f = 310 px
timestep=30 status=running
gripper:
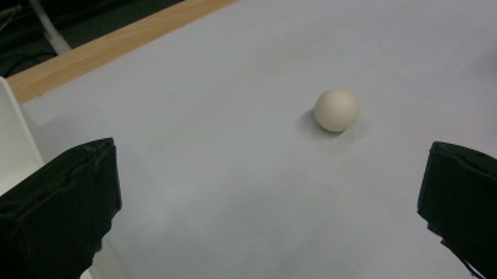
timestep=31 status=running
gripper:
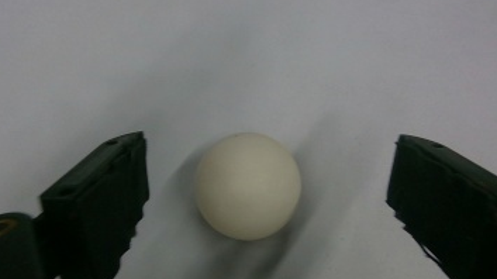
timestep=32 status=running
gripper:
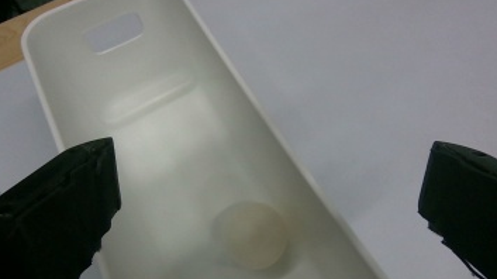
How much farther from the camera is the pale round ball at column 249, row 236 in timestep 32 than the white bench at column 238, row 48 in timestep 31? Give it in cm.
5.7 centimeters

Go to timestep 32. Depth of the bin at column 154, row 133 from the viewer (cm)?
25.1 centimeters

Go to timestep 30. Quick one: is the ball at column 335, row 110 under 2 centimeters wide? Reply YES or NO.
NO

